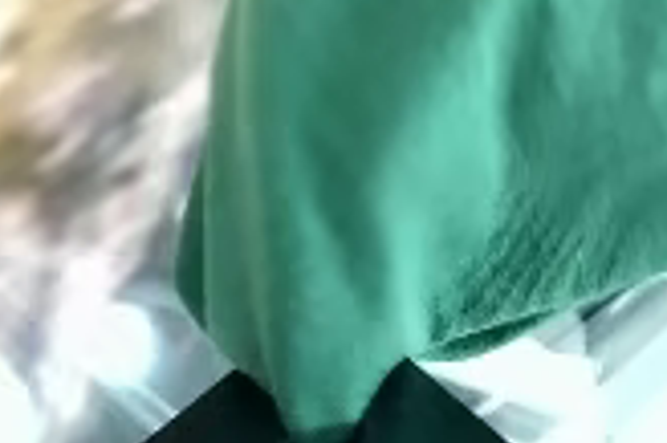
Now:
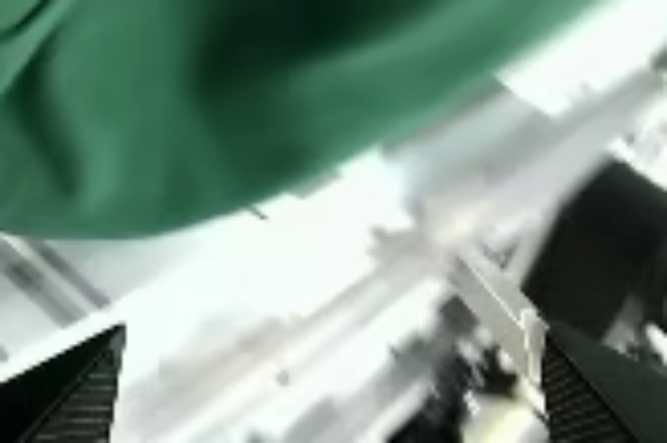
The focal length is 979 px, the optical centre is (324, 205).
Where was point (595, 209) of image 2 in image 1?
out of view
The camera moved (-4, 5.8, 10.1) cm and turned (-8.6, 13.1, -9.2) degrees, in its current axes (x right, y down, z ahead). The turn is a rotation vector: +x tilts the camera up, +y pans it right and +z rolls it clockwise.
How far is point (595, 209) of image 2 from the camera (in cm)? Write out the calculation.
Match in image 1: out of view, so can't triangulate
Depth by eye ~ 60.1 cm
